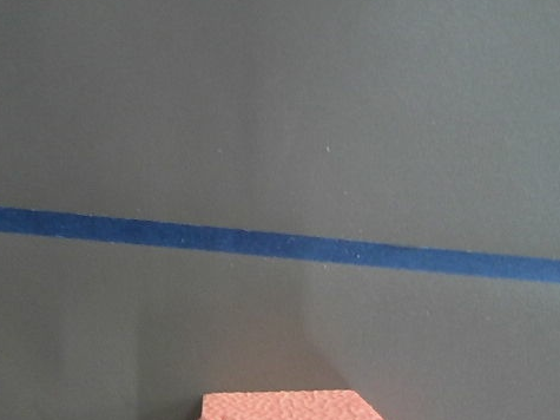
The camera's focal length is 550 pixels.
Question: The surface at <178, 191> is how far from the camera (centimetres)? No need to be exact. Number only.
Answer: 21

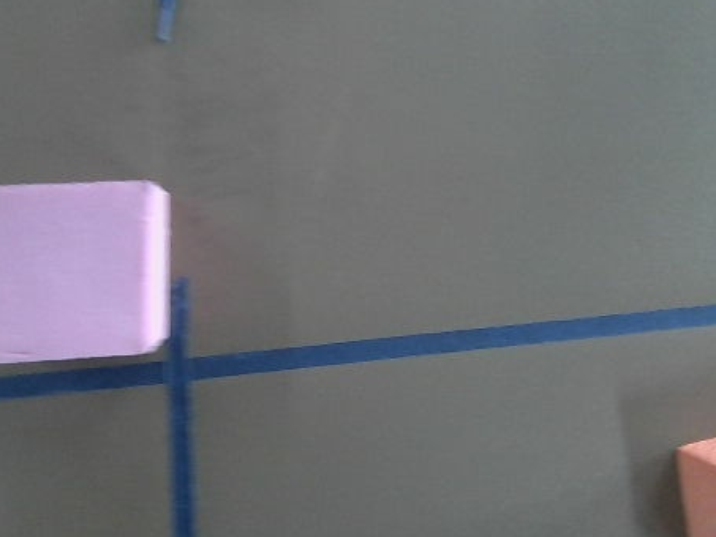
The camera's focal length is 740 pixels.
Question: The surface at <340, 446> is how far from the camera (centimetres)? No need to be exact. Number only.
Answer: 33

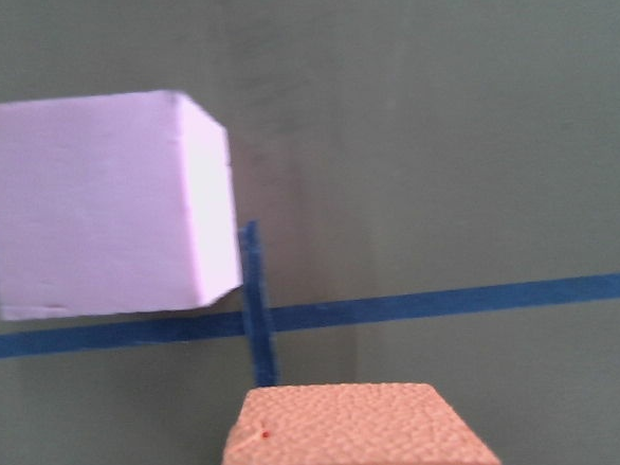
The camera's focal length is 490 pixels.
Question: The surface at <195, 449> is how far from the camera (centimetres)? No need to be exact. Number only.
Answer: 20

